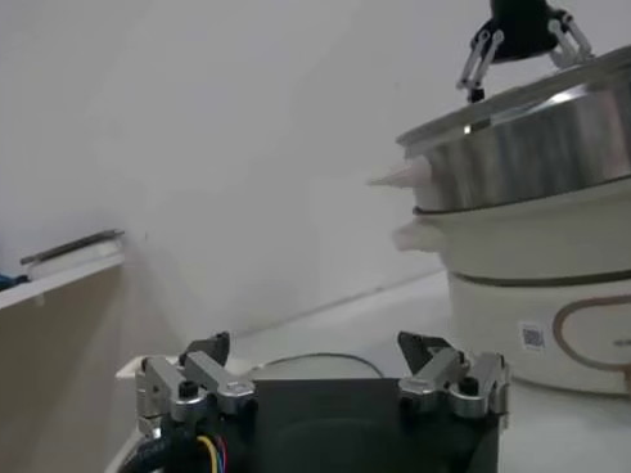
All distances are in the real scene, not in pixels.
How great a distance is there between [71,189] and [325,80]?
0.501 metres

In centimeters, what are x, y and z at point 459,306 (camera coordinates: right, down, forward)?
(12.6, 6.2, 37.7)

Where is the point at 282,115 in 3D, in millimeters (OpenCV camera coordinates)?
(-58, -206, 719)

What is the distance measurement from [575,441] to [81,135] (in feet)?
2.672

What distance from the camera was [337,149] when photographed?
0.721 metres

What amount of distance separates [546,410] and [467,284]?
0.104 meters

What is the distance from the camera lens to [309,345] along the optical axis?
602 millimetres

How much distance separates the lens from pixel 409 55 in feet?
2.289

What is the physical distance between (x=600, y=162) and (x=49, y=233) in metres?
0.843

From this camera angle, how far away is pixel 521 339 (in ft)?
1.027

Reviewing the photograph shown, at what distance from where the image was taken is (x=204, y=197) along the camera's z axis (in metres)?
0.742

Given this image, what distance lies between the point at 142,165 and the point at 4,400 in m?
0.560

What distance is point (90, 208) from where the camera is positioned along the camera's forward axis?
756 mm

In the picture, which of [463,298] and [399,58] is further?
[399,58]

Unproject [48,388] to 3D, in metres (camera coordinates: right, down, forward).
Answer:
(-0.530, 0.301, 0.800)

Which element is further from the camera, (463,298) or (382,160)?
(382,160)

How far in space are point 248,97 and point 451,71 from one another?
337 mm

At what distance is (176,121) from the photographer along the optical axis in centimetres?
73.0

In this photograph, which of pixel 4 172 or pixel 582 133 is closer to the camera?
pixel 582 133

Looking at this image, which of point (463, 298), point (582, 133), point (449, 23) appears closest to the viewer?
point (582, 133)

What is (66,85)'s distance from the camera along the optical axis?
0.733 m

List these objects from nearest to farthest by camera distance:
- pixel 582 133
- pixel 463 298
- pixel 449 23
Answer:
pixel 582 133
pixel 463 298
pixel 449 23

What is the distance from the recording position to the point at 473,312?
1.154 feet
